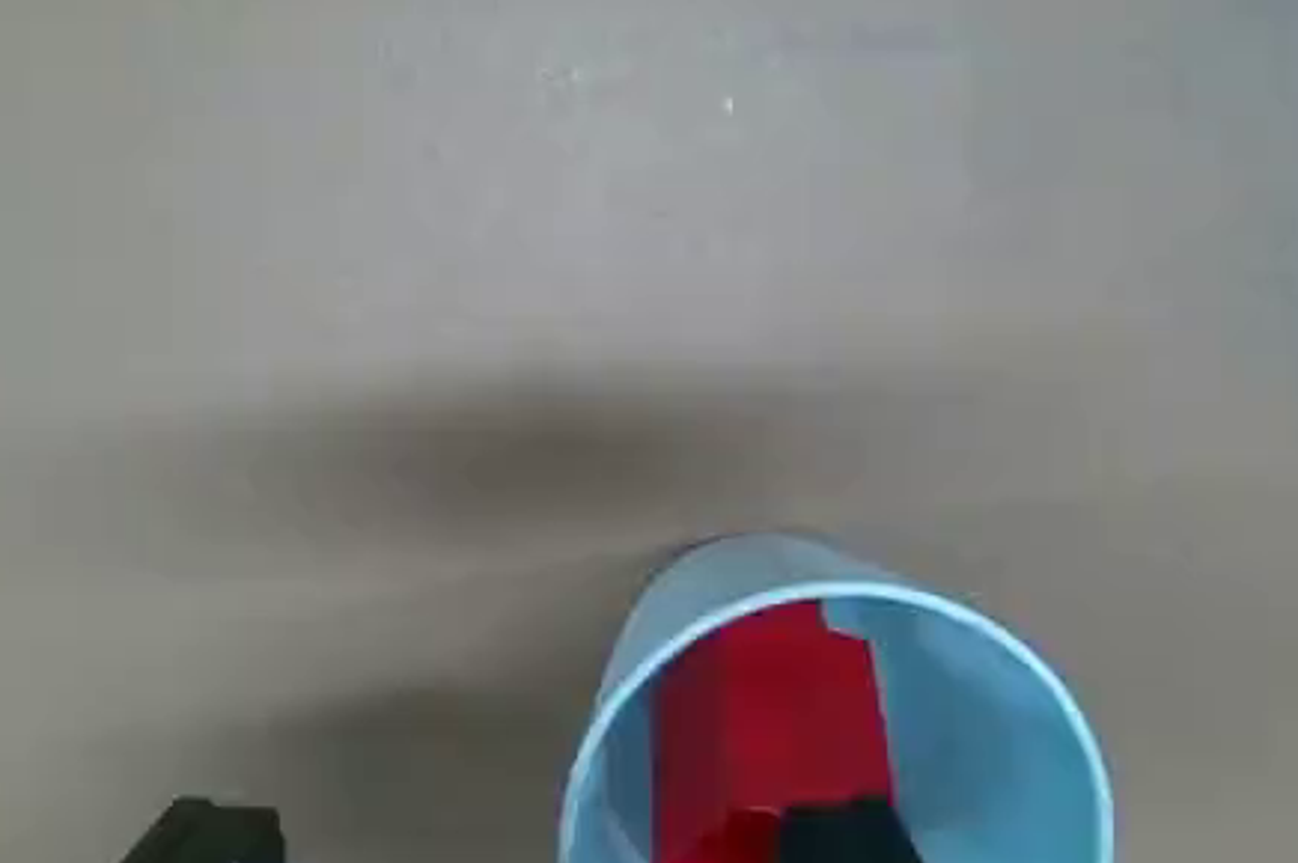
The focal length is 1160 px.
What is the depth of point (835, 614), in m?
0.220
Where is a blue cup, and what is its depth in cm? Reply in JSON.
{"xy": [1001, 784], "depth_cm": 17.9}
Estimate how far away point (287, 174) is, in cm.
22.4
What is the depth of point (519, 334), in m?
0.229
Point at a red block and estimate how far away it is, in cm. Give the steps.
Pixel: (769, 724)
Edges: (653, 745), (885, 745)
Apparent size = 885 - 653 = 232 px
True size ≈ 4.1 cm
Distance from the camera = focal length × true size / apparent size = 1160 × 4.1 / 232 = 20.5 cm
